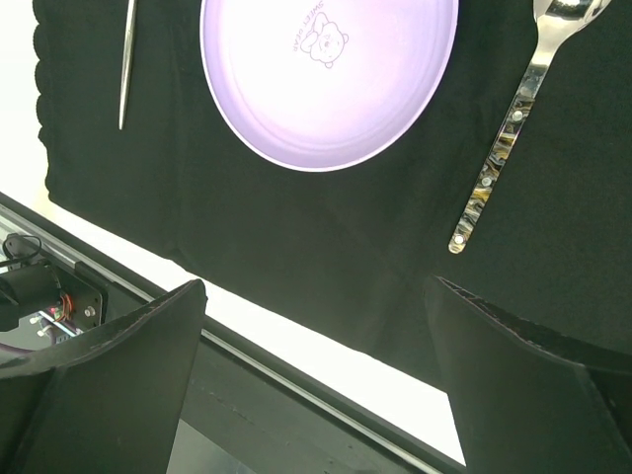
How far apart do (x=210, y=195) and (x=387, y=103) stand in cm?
19.3

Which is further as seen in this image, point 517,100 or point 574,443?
point 517,100

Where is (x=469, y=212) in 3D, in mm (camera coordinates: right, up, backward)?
(111, 21, -280)

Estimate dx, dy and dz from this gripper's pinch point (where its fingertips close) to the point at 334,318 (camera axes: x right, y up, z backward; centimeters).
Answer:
(1.7, -5.3, -20.6)

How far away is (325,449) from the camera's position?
1.335 feet

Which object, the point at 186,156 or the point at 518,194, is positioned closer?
the point at 518,194

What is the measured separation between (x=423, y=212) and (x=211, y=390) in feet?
1.082

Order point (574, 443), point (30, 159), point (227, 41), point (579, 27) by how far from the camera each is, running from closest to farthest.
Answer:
point (574, 443), point (579, 27), point (227, 41), point (30, 159)

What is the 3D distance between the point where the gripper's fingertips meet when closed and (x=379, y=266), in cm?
18.2

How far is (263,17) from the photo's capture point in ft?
1.005

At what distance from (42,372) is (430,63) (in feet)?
0.885

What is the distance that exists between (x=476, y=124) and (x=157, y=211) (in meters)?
0.326

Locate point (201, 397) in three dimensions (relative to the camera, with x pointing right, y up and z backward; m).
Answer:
(-0.141, -0.189, -0.468)

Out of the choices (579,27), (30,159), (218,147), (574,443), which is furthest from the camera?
(30,159)

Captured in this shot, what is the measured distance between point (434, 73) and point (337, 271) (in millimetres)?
174

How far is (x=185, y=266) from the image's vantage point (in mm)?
419

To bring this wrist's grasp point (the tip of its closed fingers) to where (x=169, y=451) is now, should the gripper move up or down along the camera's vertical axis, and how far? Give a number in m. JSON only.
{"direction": "down", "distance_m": 0.045}

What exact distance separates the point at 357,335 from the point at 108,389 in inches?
11.21

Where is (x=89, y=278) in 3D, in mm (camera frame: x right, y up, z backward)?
(-301, -48, -504)

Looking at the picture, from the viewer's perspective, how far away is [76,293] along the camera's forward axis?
51.1 cm

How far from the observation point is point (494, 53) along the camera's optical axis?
25.1 cm

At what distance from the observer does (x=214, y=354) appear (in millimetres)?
443

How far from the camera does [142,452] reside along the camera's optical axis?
0.097 metres

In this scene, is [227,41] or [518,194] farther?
[227,41]

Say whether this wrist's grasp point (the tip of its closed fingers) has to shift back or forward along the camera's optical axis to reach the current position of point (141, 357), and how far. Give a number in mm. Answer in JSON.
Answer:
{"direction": "back", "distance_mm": 53}

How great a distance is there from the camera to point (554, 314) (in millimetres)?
275

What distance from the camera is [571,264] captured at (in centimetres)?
26.3
